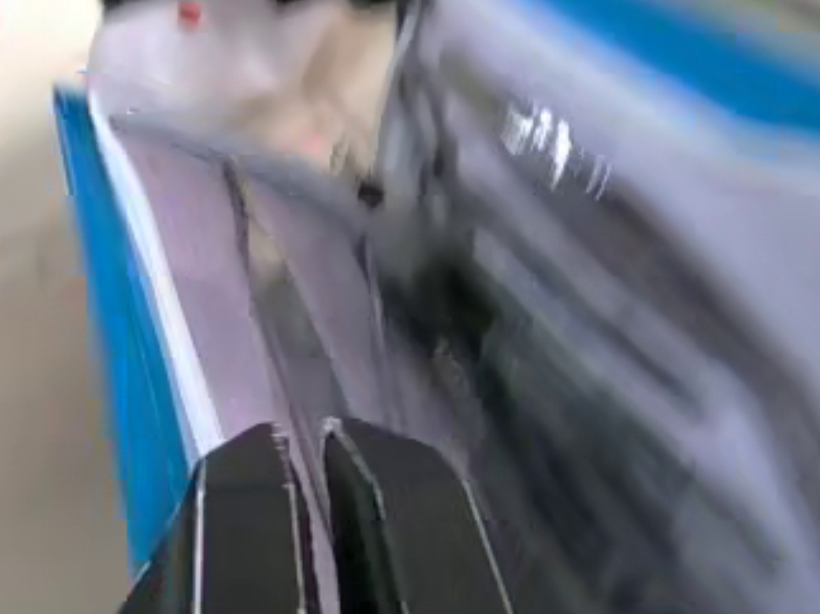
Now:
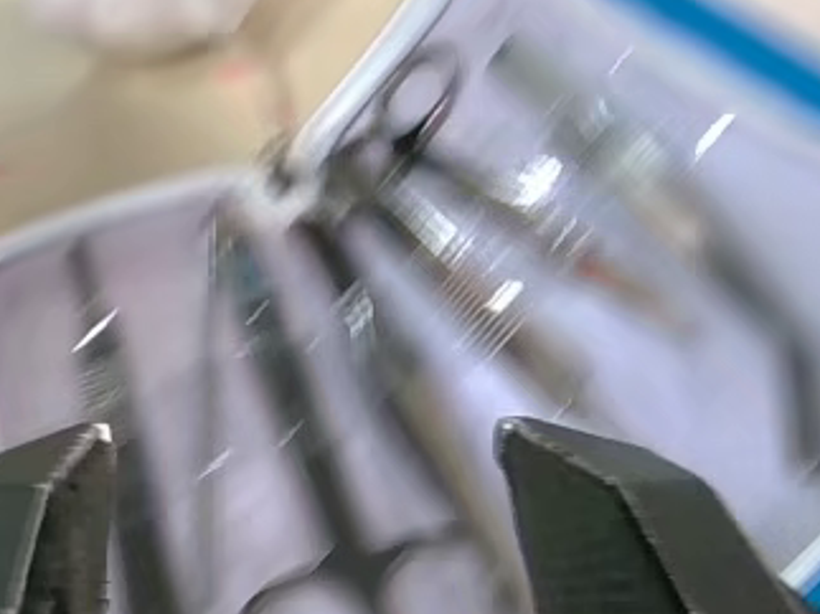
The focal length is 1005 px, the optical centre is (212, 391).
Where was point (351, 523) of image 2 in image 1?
out of view
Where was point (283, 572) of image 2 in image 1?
out of view
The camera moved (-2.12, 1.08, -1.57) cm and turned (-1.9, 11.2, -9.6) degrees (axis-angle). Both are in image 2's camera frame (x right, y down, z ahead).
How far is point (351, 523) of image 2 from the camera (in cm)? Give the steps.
Same point in image 1: out of view, so can't triangulate
Estimated depth ≈ 18.4 cm
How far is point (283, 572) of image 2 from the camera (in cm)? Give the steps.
Same point in image 1: out of view, so can't triangulate
Estimated depth ≈ 18.1 cm
